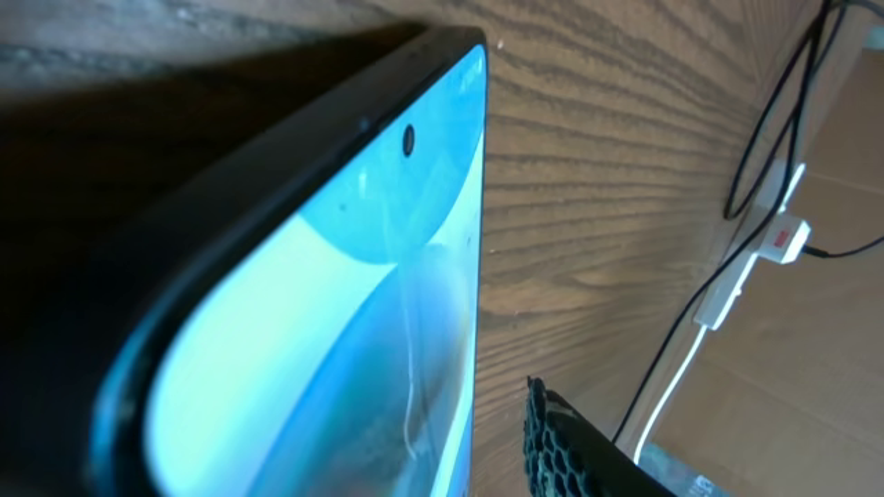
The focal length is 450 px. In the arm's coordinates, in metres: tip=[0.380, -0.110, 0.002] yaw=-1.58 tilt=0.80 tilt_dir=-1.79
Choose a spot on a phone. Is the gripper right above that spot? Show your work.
Phone: at (326, 236)
Spot straight below the gripper: (386, 362)
Offset right in the image ≈ -0.019 m
Offset up in the image ≈ 0.053 m
Image right, in the arm's axes = (cos(yaw), sin(yaw)) = (cos(-1.58), sin(-1.58)) = (-0.009, -1.000)
Image up, in the arm's axes = (-sin(yaw), cos(yaw)) = (1.000, -0.009)
Move = offset right × image right + offset up × image up = -0.019 × (-0.009, -1.000) + 0.053 × (1.000, -0.009) = (0.053, 0.019) m
New position = tip + move = (0.380, -0.110) + (0.053, 0.019) = (0.433, -0.091) m
Distance to move = √(0.053² + 0.019²) = 0.056 m
Lined up (within 0.02 m)? 0.056 ≥ 0.02, so no
